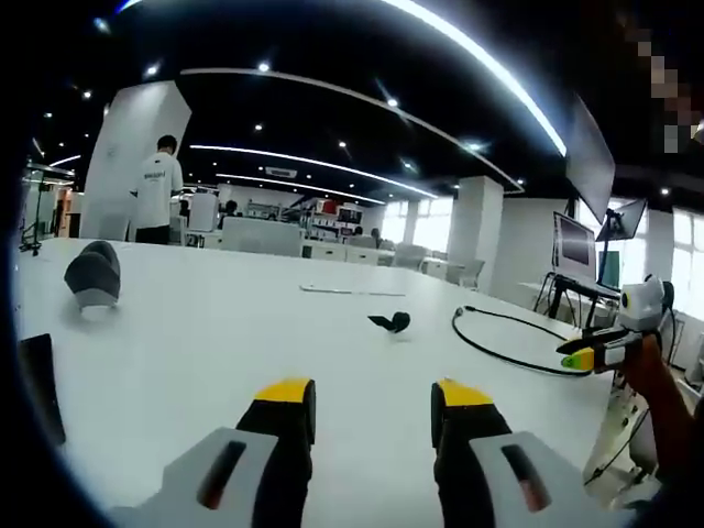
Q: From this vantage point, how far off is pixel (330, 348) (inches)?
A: 10.7
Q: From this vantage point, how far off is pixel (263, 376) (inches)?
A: 7.3
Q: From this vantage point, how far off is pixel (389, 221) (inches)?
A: 249.7
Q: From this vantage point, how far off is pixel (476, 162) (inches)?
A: 142.8
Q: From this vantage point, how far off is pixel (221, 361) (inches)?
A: 7.3
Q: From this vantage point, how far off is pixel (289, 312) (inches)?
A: 14.1
